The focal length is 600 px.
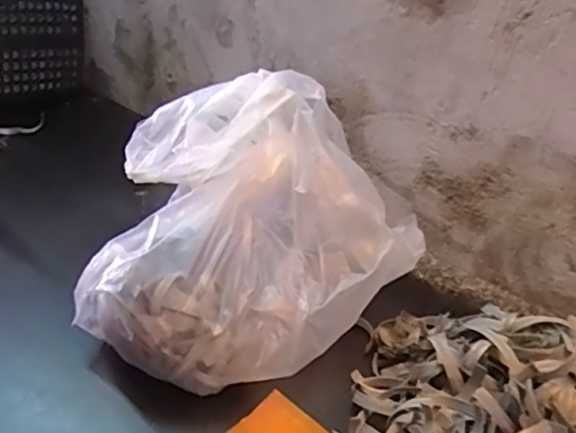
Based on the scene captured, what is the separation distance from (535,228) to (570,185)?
0.057 meters

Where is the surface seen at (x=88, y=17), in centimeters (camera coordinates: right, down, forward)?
(-36.4, -36.2, 108.6)

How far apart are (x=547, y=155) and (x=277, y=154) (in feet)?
0.785

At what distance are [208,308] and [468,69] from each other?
32.3 centimetres

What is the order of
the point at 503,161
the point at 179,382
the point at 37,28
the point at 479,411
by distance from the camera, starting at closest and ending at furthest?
1. the point at 479,411
2. the point at 179,382
3. the point at 503,161
4. the point at 37,28

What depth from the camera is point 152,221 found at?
0.501 m

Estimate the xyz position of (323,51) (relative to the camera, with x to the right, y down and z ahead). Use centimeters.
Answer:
(4.1, -18.9, 68.7)

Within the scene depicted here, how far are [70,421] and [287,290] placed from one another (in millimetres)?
202

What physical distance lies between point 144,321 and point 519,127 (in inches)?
14.51

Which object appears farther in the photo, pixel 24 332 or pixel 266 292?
pixel 24 332

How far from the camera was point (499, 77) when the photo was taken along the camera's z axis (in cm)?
53.9

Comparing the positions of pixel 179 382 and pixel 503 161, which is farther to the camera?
pixel 503 161

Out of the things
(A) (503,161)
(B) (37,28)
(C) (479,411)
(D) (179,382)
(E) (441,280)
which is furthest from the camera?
(B) (37,28)

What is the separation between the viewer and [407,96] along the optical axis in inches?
24.23

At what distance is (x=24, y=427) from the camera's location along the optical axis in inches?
17.79

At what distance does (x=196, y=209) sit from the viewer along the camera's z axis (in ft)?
1.627

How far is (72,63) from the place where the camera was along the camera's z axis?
1.103m

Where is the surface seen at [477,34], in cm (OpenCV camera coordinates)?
(16.9, -16.2, 53.7)

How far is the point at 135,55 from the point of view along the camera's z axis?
1001mm

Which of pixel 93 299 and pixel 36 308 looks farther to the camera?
pixel 36 308

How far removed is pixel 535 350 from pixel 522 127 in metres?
0.207

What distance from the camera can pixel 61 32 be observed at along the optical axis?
3.513ft

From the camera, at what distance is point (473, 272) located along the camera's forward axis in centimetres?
63.3
